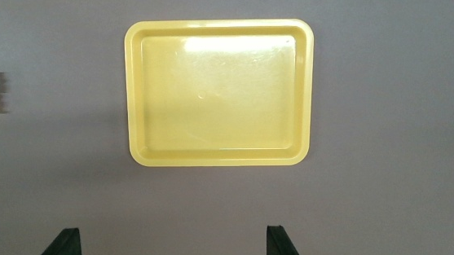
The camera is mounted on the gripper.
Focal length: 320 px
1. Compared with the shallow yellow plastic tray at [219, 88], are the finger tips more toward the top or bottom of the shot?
bottom
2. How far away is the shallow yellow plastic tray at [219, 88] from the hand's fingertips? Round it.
about 0.45 m
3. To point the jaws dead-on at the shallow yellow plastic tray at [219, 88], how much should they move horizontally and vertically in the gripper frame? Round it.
0.06 m to the right and 0.06 m up
